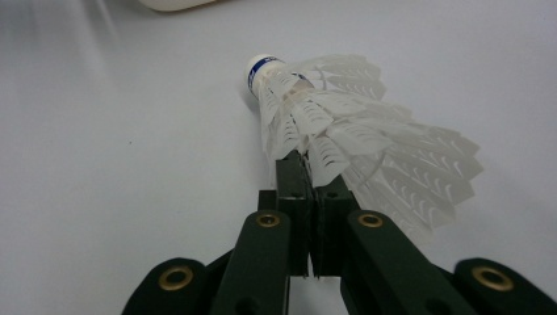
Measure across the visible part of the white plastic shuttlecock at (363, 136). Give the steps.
True size ≈ 12.5 cm
Endpoints: (245, 75), (473, 193)
Size in the image = √((473 - 245)² + (193 - 75)²) = 257 px
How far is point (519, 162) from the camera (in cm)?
14.6
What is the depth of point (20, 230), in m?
0.127
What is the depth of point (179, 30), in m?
0.225
